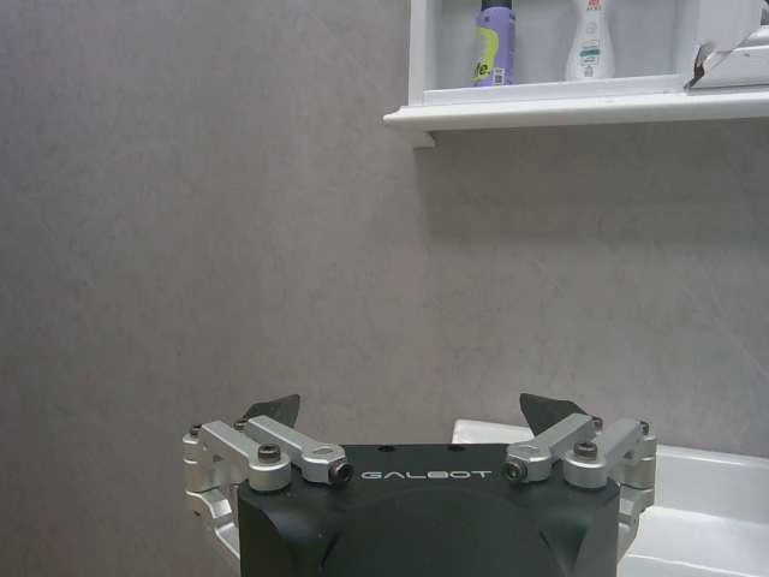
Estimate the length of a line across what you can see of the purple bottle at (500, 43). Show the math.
Real size ~ 3.9 cm
Edges: (478, 43), (513, 43)
Size in the image = 513 - 478 = 35 px
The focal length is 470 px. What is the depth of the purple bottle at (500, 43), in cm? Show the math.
Distance = focal length * real size / size in the image = 470 * 3.9 / 35 = 52.4 cm
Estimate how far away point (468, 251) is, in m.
0.621
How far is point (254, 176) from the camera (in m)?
0.712
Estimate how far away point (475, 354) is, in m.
0.633
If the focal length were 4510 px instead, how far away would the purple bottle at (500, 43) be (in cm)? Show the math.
Distance = focal length * real size / size in the image = 4510 * 3.9 / 35 = 502.5 cm
